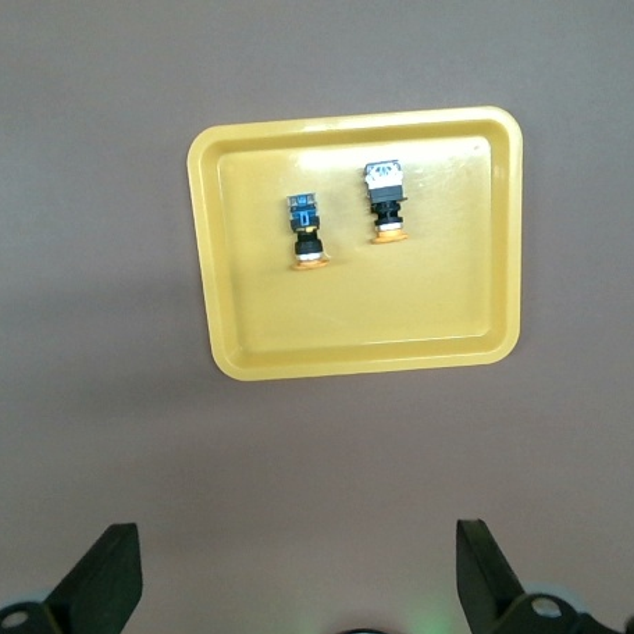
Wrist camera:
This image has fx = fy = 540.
how much sideways and how much vertical for the gripper to target the yellow tray at 248,299 Answer: Left: 8.0 centimeters, up: 4.9 centimeters
Estimate the distance between the camera and the yellow tray at 248,299. Answer: About 59.3 centimeters
